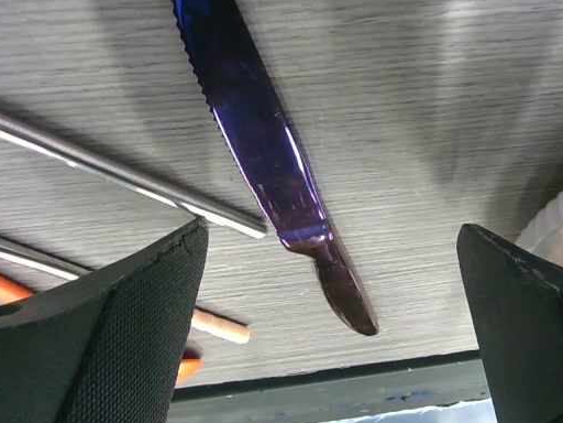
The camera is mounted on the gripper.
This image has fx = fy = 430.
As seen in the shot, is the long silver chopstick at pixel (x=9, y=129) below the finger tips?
No.
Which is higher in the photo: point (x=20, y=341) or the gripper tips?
The gripper tips.
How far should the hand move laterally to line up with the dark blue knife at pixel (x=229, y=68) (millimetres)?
24 mm to the left.
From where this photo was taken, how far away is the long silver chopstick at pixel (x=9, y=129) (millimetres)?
Around 108 mm.
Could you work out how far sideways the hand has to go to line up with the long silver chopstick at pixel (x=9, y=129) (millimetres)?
82 mm to the left.
